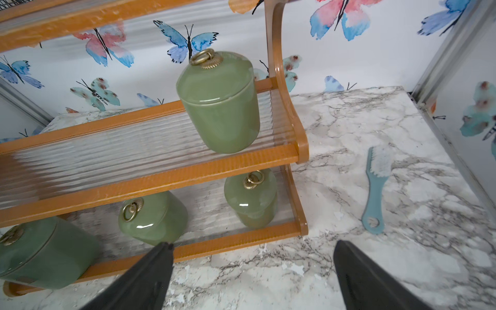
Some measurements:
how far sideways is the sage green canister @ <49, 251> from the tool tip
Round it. I need to move sideways to line up with the sage green canister @ <49, 251>, and the move is 11in left.
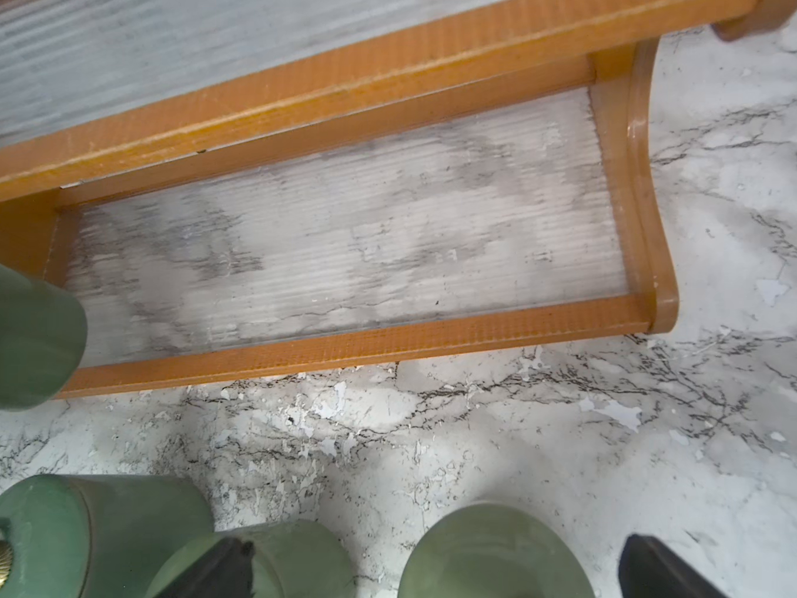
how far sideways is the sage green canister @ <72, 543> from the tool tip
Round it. I need to move sideways to line up with the sage green canister @ <72, 543>, and the move is 6in left.
